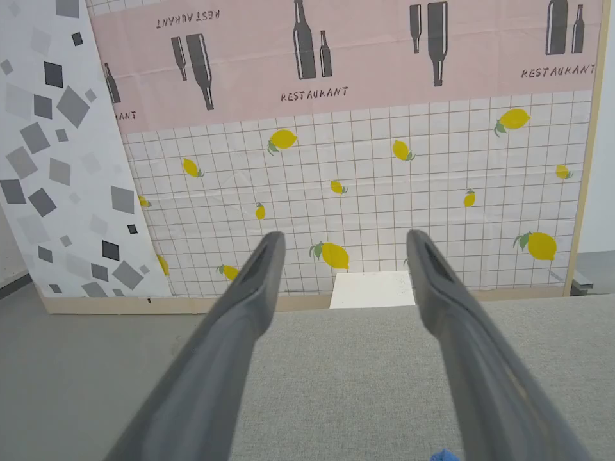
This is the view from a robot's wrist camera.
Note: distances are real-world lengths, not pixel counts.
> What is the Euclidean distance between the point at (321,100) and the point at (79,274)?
1023 mm
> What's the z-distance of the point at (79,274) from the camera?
1141 mm
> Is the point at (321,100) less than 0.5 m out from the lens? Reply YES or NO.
NO
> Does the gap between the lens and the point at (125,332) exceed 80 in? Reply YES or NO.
NO
